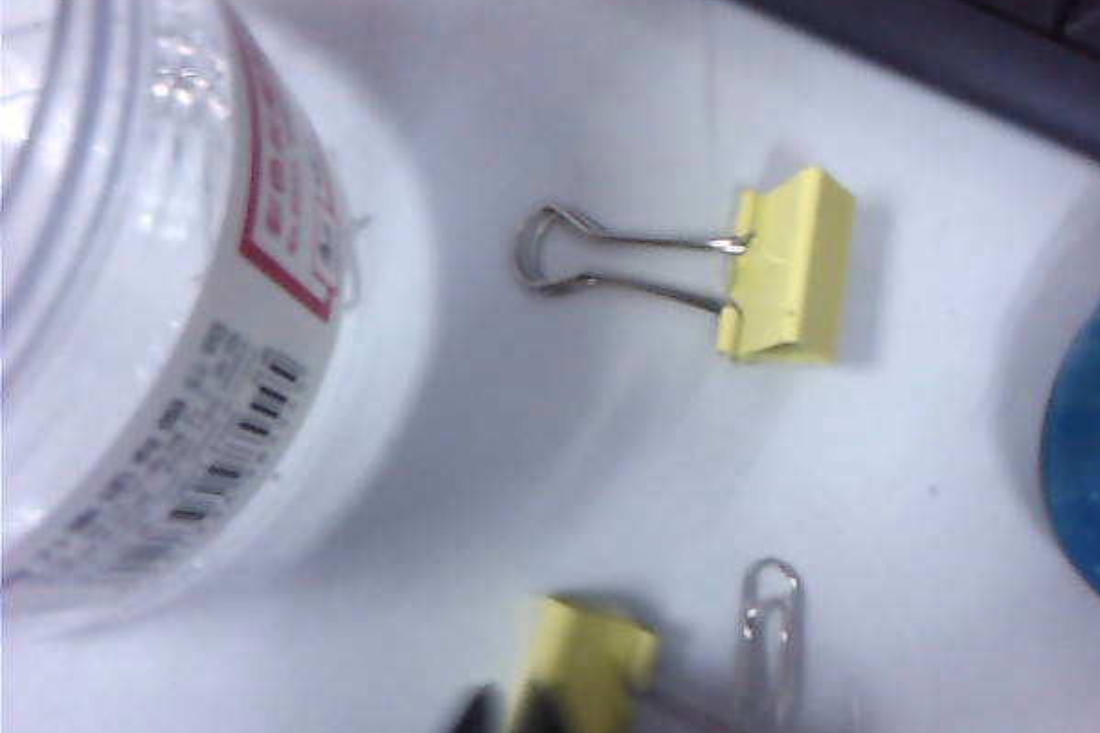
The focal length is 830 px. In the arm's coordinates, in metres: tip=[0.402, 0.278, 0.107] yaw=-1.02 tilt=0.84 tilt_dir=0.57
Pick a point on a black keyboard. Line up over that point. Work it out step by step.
Black keyboard: at (1047, 28)
Where the gripper would land: (531, 686)
Offset right in the picture ≈ 0.068 m
Offset up in the picture ≈ 0.087 m
Picture right, in the arm's axes = (cos(yaw), sin(yaw)) = (cos(-1.02), sin(-1.02)) = (0.523, -0.852)
Picture up, in the arm's axes = (-sin(yaw), cos(yaw)) = (0.852, 0.523)
Move = offset right * picture right + offset up * picture up = 0.068 * (0.523, -0.852) + 0.087 * (0.852, 0.523) = (0.110, -0.012) m
New position = tip + move = (0.402, 0.278) + (0.110, -0.012) = (0.512, 0.266) m
Length of the move = sqrt(0.110^2 + (-0.012)^2) = 0.111 m
Lined up already (within 0.02 m)? 0.111 >= 0.02, so no
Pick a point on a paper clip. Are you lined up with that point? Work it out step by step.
Paper clip: at (777, 313)
Where the gripper would land: (531, 686)
Offset right in the picture ≈ 0.031 m
Offset up in the picture ≈ 0.049 m
Picture right, in the arm's axes = (cos(yaw), sin(yaw)) = (cos(-1.02), sin(-1.02)) = (0.523, -0.852)
Picture up, in the arm's axes = (-sin(yaw), cos(yaw)) = (0.852, 0.523)
Move = offset right * picture right + offset up * picture up = 0.031 * (0.523, -0.852) + 0.049 * (0.852, 0.523) = (0.058, -0.001) m
New position = tip + move = (0.402, 0.278) + (0.058, -0.001) = (0.460, 0.277) m
Length of the move = sqrt(0.058^2 + (-0.001)^2) = 0.058 m
Lined up (within 0.02 m)? 0.058 >= 0.02, so no
